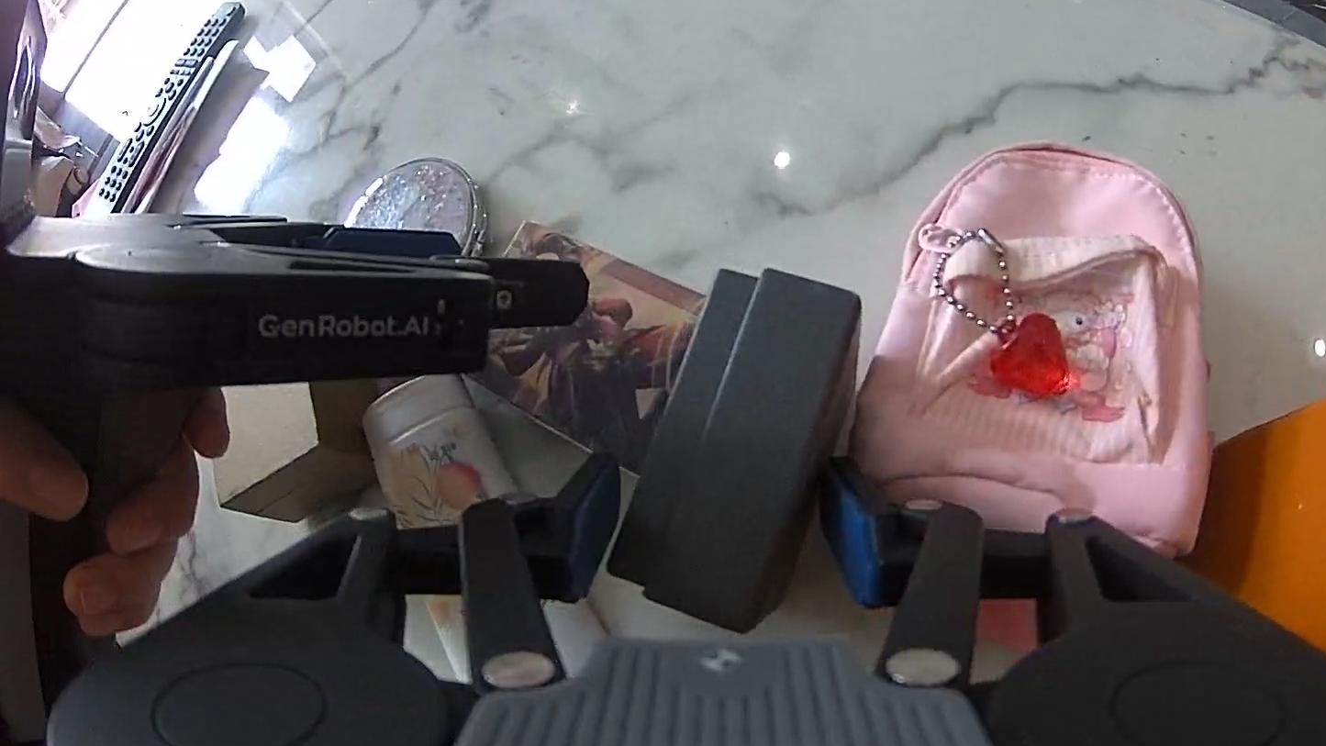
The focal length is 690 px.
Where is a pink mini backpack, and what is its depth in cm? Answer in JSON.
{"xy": [1047, 352], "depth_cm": 14.8}
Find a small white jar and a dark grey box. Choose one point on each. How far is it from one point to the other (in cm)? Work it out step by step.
Small white jar: at (440, 442), depth: about 20.1 cm
Dark grey box: at (743, 442), depth: about 12.0 cm
Offset in the image plane: about 9.5 cm
Depth offset = 20.1 - 12.0 = 8.1 cm
Distance = sqrt(offset in the image plane^2 + depth offset^2) = sqrt(9.5^2 + 8.1^2) = 12.5 cm
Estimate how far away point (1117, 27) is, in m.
0.244
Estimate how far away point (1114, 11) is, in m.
0.247
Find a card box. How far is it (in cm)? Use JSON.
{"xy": [597, 352], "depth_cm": 20.5}
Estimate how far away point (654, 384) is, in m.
0.197
